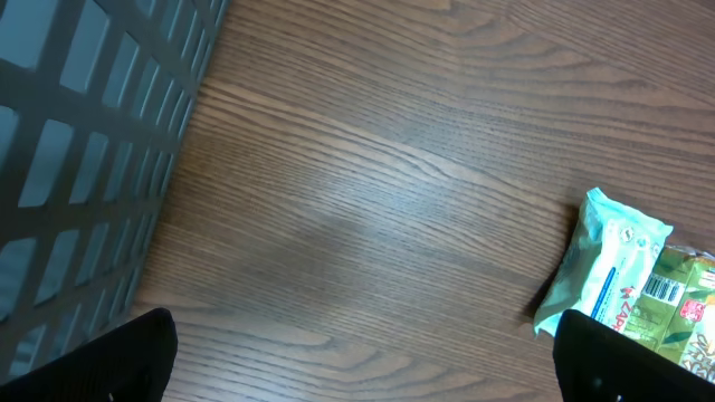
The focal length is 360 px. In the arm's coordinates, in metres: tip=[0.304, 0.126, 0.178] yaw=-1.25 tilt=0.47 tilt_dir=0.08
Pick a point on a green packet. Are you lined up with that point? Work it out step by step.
Green packet: at (671, 323)
Where the gripper would land: (327, 245)
Offset right in the picture ~ 0.276 m
Offset up in the picture ~ -0.060 m
Picture right, in the arm's axes = (cos(yaw), sin(yaw)) = (cos(-1.25), sin(-1.25)) = (0.315, -0.949)
Picture up, in the arm's axes = (-sin(yaw), cos(yaw)) = (0.949, 0.315)
Move = offset right * picture right + offset up * picture up = 0.276 * (0.315, -0.949) + (-0.060) * (0.949, 0.315) = (0.030, -0.281) m
Goal = tip + move = (0.304, 0.126) + (0.030, -0.281) = (0.334, -0.155) m
Distance to move = sqrt(0.030**2 + (-0.281)**2) = 0.283 m
Lined up (within 0.02 m)? 0.283 >= 0.02, so no
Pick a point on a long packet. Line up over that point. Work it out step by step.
Long packet: at (619, 236)
Where the gripper would land: (327, 245)
Offset right in the picture ~ 0.221 m
Offset up in the picture ~ 0.011 m
Picture right, in the arm's axes = (cos(yaw), sin(yaw)) = (cos(-1.25), sin(-1.25)) = (0.315, -0.949)
Picture up, in the arm's axes = (-sin(yaw), cos(yaw)) = (0.949, 0.315)
Move = offset right * picture right + offset up * picture up = 0.221 * (0.315, -0.949) + 0.011 * (0.949, 0.315) = (0.080, -0.206) m
Goal = tip + move = (0.304, 0.126) + (0.080, -0.206) = (0.384, -0.080) m
Distance to move = sqrt(0.080**2 + (-0.206)**2) = 0.221 m
Lined up before the move (within 0.02 m)? 0.221 >= 0.02, so no
